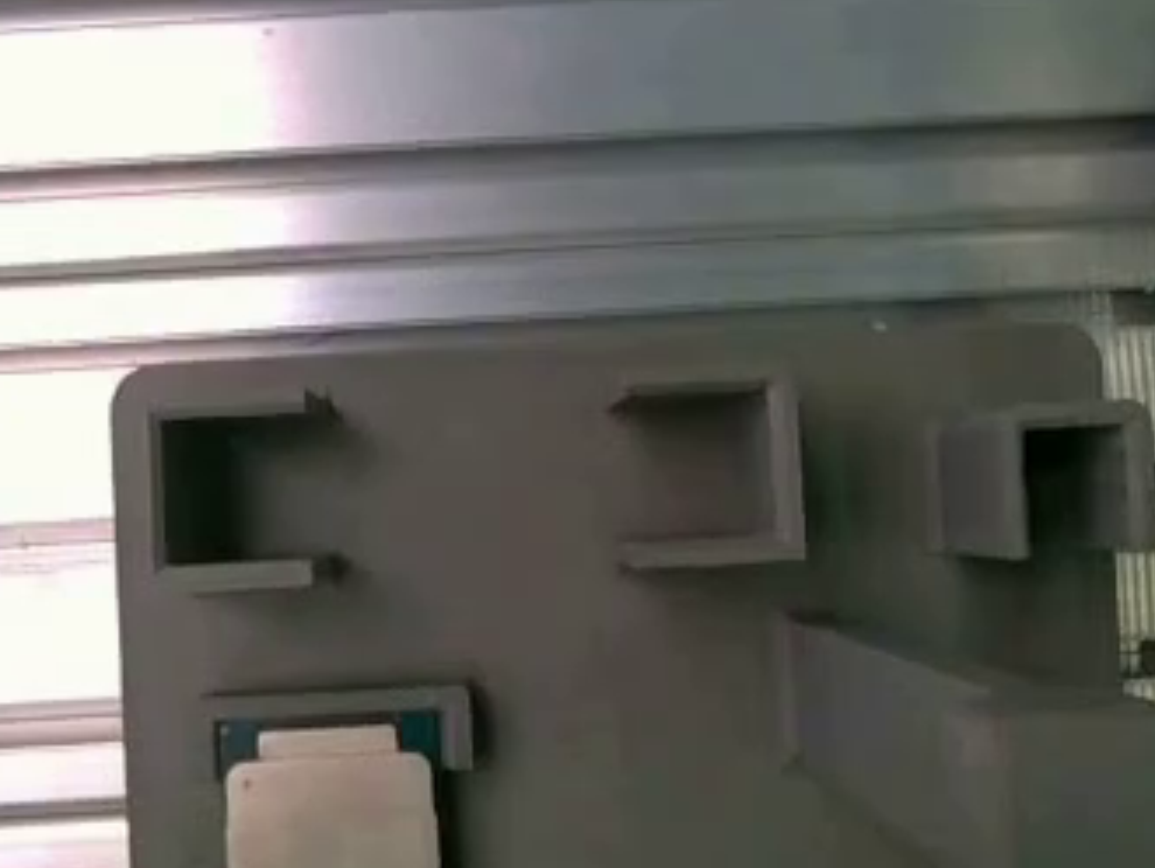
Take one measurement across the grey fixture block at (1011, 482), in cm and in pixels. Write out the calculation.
Actual span ≈ 4.5 cm
Endpoints: (932, 489), (1151, 472)
Span in pixels = √((1151 - 932)² + (489 - 472)²) = 220 px
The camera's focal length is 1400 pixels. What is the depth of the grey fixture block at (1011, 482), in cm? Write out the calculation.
Distance from the camera = focal length · actual span / span in pixels = 1400 · 4.5 / 220 = 28.6 cm
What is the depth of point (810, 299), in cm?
31.2
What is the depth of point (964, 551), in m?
0.290
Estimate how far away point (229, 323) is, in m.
0.310
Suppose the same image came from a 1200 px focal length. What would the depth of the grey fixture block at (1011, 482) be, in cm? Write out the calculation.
Distance from the camera = focal length · actual span / span in pixels = 1200 · 4.5 / 220 = 24.5 cm
